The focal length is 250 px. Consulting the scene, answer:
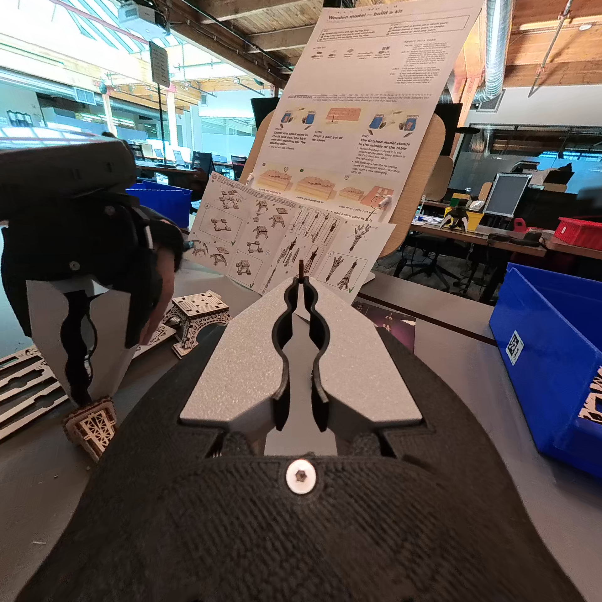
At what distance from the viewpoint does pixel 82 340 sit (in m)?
0.190

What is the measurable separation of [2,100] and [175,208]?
637.8 centimetres

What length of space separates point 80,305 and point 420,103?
19.32 inches

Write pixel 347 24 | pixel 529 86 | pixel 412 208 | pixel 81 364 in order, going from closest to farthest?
pixel 81 364 → pixel 412 208 → pixel 347 24 → pixel 529 86

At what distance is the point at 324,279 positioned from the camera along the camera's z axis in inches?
14.27

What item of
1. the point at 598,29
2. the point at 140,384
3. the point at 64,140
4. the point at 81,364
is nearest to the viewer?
the point at 64,140

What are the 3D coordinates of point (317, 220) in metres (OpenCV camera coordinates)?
(0.026, -0.126, 0.394)

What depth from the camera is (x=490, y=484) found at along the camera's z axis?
0.171 ft

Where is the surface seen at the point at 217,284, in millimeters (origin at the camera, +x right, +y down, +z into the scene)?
(-142, -29, 430)

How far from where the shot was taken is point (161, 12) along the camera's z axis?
4.001 m

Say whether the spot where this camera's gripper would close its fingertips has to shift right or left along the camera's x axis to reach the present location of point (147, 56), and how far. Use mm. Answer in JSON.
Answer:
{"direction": "left", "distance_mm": 2859}

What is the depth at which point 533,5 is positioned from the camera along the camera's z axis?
326.6 cm

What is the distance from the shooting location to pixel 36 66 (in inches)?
163.98

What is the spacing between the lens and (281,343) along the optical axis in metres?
0.103

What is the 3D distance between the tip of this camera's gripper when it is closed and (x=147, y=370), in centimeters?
18.9

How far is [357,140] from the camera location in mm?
412

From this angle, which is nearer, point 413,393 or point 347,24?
point 413,393

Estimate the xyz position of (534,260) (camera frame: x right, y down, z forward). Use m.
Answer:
(1.236, -0.213, 1.335)

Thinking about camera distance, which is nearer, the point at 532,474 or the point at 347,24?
the point at 532,474

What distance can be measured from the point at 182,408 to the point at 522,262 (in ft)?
5.915

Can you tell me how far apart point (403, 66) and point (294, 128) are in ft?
0.635

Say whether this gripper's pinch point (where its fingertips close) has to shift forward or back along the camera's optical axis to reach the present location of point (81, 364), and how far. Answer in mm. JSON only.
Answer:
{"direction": "forward", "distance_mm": 34}

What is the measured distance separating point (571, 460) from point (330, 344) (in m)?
0.259

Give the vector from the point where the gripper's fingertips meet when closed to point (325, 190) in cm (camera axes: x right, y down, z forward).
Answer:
(4.1, -17.1, 27.1)

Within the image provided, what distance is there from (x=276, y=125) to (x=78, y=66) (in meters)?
6.659

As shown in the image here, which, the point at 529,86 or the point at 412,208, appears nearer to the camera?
the point at 412,208

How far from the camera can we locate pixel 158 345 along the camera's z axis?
273 millimetres
